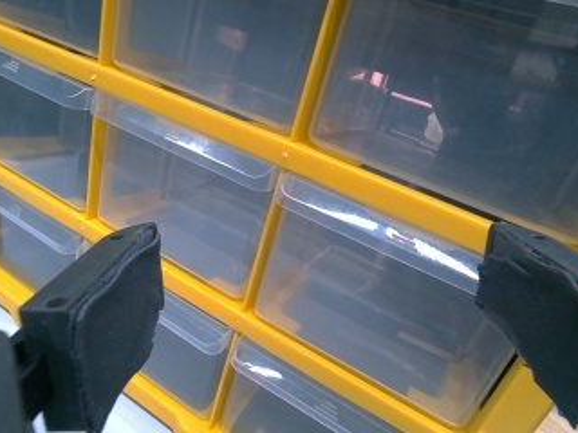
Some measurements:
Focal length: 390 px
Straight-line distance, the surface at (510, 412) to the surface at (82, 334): 16.6 cm.
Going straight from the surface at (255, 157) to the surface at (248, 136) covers 1.0 cm.
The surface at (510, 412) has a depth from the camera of 15.7 cm.
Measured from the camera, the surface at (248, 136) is 17.9 cm away.
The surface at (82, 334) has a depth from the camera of 6.3 cm.
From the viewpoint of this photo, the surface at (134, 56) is 20.4 cm away.
